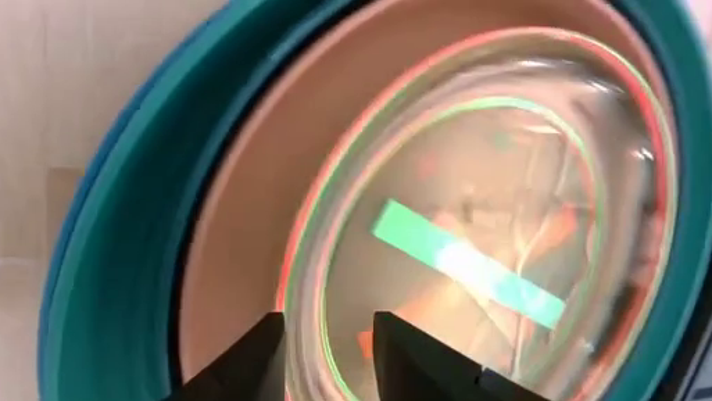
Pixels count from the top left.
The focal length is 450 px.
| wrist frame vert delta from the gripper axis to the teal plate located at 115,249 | 2.0 centimetres up |
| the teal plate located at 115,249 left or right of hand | Left |
